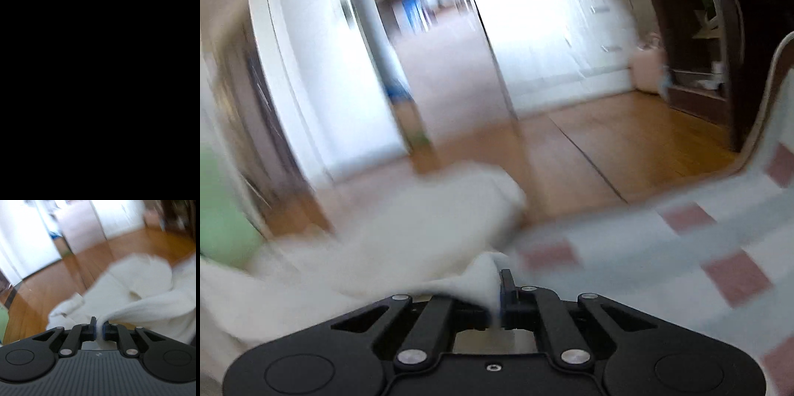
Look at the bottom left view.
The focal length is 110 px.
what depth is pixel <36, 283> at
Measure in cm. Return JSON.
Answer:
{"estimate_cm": 104.1}
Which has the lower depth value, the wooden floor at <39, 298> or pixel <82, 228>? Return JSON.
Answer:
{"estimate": "wooden floor at <39, 298>"}
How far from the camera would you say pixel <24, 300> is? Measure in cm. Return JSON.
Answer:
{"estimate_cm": 88.2}
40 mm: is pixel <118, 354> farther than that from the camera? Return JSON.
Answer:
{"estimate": true}
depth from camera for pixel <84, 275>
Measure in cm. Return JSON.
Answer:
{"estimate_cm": 75.9}
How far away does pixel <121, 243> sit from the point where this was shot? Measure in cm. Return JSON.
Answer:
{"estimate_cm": 95.1}
